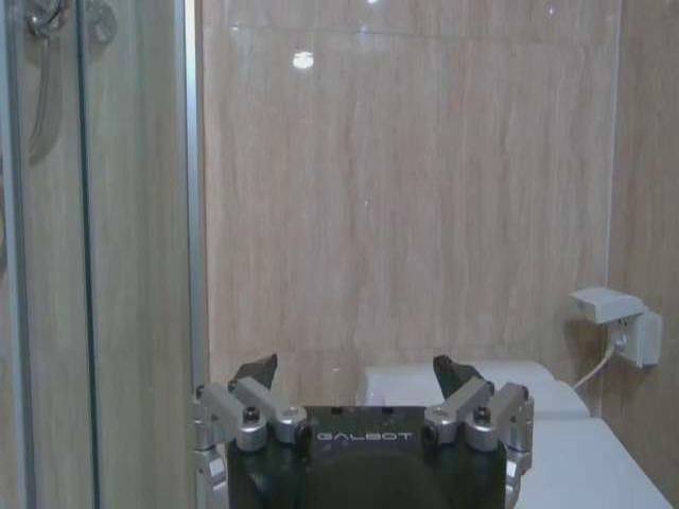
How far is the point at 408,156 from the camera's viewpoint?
0.875 m

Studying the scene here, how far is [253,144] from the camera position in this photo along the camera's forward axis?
85.8 centimetres

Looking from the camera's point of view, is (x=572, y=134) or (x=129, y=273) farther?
(x=572, y=134)

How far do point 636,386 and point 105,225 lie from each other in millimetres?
1300

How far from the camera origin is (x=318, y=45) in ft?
2.854

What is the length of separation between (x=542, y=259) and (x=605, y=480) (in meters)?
0.490

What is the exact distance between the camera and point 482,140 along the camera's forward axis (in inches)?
34.93

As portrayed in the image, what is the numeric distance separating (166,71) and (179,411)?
0.597m

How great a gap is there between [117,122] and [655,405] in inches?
53.37

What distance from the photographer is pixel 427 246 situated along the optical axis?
89.0 centimetres

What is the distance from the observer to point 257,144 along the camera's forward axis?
2.817ft

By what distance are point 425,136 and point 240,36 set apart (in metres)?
0.508

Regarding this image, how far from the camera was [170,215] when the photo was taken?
2.628 ft

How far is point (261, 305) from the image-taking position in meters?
0.868

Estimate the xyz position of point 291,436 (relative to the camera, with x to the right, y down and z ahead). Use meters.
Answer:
(-0.020, 0.048, 0.125)

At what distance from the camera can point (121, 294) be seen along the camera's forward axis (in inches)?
28.96

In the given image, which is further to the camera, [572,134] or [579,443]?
[572,134]

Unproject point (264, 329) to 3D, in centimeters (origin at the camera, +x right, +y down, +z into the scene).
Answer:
(-20.4, 13.0, 87.2)

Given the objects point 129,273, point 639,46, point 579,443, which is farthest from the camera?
point 639,46

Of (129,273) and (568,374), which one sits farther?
(568,374)

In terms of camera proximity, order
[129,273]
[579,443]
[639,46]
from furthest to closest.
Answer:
[639,46], [129,273], [579,443]

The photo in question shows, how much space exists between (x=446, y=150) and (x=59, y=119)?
0.945 meters

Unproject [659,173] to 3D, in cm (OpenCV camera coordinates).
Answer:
(73.6, -15.4, 80.3)
